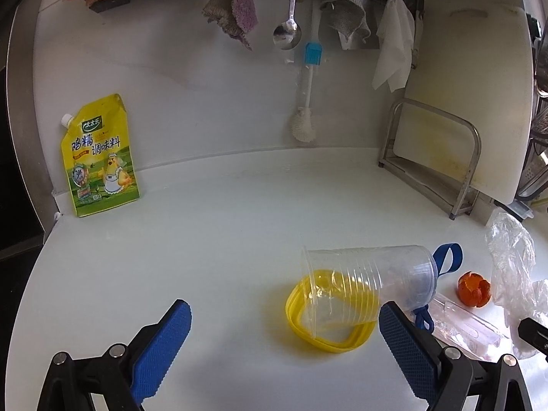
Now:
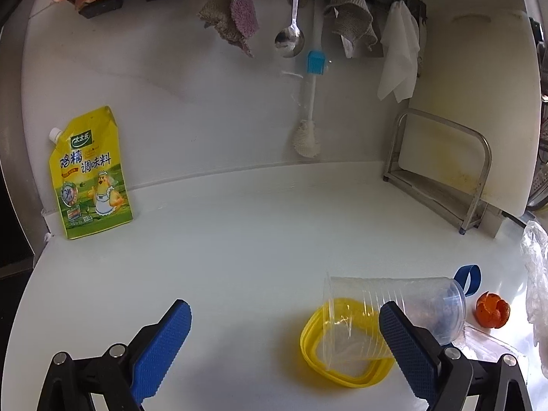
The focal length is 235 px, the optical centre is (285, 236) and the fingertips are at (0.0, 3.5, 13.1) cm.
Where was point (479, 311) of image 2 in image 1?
[460, 289]
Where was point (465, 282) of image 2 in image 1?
[444, 258]
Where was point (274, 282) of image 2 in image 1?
[264, 256]
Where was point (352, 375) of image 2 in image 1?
[337, 341]
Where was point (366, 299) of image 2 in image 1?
[343, 270]
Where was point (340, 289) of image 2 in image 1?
[317, 261]
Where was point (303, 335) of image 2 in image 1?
[288, 304]
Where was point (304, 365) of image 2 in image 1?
[290, 332]
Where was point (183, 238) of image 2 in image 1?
[186, 214]
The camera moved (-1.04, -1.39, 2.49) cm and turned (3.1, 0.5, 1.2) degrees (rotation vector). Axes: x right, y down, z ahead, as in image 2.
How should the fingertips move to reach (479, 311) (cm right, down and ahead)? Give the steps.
Match in image 1: (460, 289)
Lens distortion: too large to triangulate
Depth ~ 17.5 cm
Right of the camera ~ 20.3 cm
Down from the camera ~ 7.9 cm
From the fingertips = (right, down, depth) - fingertips = (20.3, 7.9, 17.5) - (0.0, 3.5, 13.1) = (20.3, 4.4, 4.4) cm
Between the fingers? no
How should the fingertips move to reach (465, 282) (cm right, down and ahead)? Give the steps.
Match in image 1: (444, 258)
Lens distortion: too large to triangulate
Depth ~ 16.6 cm
Right of the camera ~ 16.4 cm
Down from the camera ~ 4.2 cm
From the fingertips = (right, down, depth) - fingertips = (16.4, 4.2, 16.6) - (0.0, 3.5, 13.1) = (16.4, 0.7, 3.5) cm
Between the fingers? no
